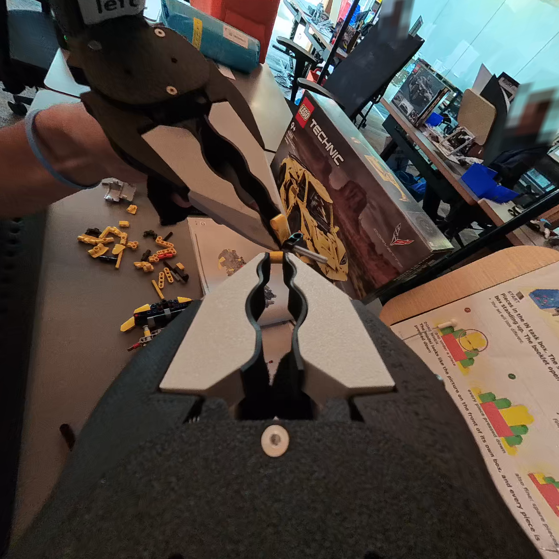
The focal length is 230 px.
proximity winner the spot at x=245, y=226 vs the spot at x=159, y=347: spot at x=159, y=347
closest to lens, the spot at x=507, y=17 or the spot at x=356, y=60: spot at x=356, y=60
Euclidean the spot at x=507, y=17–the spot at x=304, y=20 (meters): 2.6
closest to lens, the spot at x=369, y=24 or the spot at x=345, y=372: spot at x=345, y=372
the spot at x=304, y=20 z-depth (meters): 3.1
